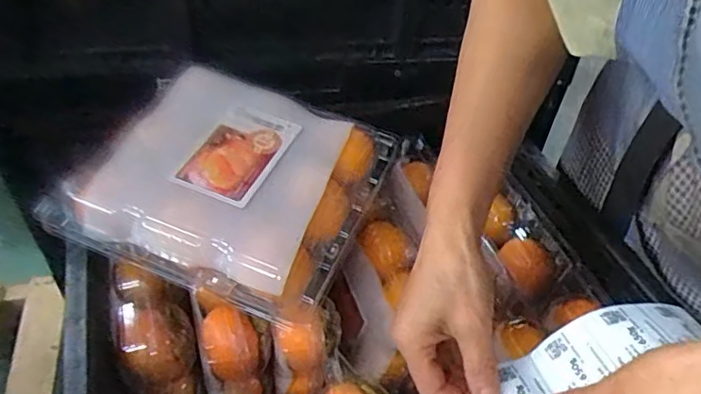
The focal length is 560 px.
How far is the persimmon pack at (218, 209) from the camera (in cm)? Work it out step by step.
Endpoints: (56, 183), (326, 290)
Real size ≈ 21.8 cm
Size in the image = sqrt((326 - 56)^2 + (290 - 183)^2) = 290 px
Distance = focal length * real size / size in the image = 560 * 21.8 / 290 = 42.1 cm
